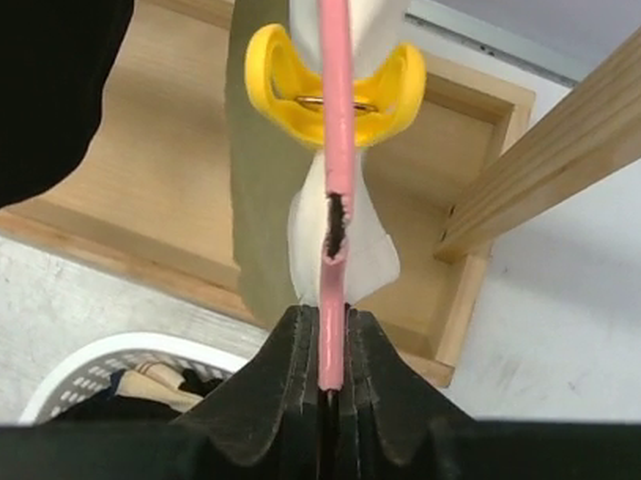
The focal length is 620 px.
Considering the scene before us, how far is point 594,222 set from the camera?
51.2cm

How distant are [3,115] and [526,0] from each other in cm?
42.5

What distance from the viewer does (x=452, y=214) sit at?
473 millimetres

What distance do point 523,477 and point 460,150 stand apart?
19.61 inches

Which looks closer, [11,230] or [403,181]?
[11,230]

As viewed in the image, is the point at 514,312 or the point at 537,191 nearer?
the point at 537,191

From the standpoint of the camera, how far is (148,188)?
0.491 metres

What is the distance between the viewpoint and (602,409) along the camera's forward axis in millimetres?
486

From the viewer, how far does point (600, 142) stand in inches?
8.94

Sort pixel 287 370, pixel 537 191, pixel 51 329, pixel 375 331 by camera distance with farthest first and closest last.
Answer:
1. pixel 51 329
2. pixel 537 191
3. pixel 375 331
4. pixel 287 370

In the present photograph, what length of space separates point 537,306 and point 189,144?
0.309m

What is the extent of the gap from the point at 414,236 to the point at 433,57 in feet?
0.463

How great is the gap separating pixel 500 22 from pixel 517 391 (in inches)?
12.80

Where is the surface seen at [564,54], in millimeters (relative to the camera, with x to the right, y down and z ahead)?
(223, -170, 556)

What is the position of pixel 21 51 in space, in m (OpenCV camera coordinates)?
(-0.133, -0.084, 0.275)

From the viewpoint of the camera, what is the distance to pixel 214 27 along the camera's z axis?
1.693 ft

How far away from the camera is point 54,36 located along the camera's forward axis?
296 millimetres

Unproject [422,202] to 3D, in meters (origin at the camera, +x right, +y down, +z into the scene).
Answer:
(0.083, -0.031, 0.501)

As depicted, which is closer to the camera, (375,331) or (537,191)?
(375,331)

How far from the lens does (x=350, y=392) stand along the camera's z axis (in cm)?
9.3

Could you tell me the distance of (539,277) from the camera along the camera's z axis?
50.2 centimetres

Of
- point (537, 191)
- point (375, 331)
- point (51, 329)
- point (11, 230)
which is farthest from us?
point (51, 329)

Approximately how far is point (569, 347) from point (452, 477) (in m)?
0.506
